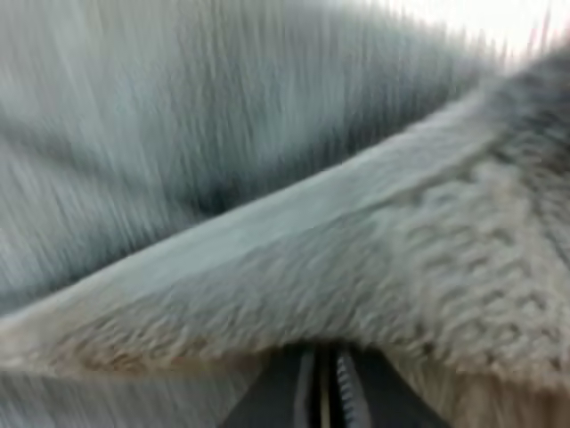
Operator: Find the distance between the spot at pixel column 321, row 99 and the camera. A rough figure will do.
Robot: 11 cm
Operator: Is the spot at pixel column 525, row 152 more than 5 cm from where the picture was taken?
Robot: yes
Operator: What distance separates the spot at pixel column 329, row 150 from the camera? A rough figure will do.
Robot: 11 cm
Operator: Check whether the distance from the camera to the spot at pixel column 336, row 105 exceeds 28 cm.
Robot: no
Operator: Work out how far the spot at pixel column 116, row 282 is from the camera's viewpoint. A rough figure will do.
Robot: 12 cm
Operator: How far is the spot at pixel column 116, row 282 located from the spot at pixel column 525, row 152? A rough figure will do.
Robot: 9 cm
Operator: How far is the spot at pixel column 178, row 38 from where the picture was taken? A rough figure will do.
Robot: 11 cm
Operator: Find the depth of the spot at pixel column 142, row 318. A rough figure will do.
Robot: 12 cm
